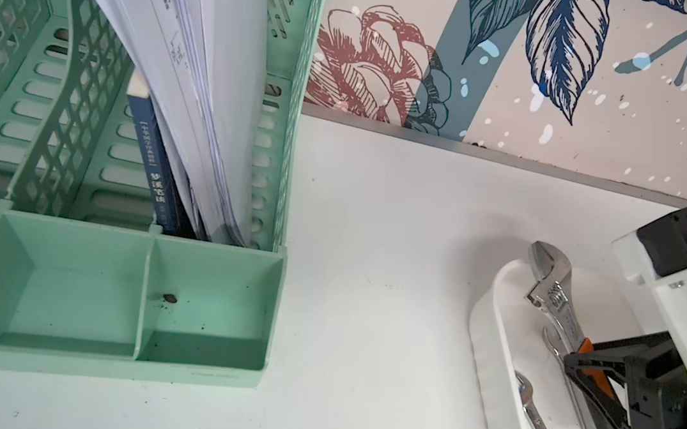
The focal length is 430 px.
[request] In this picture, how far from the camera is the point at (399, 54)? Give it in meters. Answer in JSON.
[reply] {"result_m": 0.504}
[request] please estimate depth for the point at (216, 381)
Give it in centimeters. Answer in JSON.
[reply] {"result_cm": 31.7}
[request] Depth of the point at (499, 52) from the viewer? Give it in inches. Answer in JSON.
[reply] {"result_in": 19.8}
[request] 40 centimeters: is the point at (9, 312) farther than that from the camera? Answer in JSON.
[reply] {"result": false}
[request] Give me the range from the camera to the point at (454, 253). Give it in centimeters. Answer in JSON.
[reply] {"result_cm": 45.7}
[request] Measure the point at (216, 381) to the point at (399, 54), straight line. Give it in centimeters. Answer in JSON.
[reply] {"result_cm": 37.8}
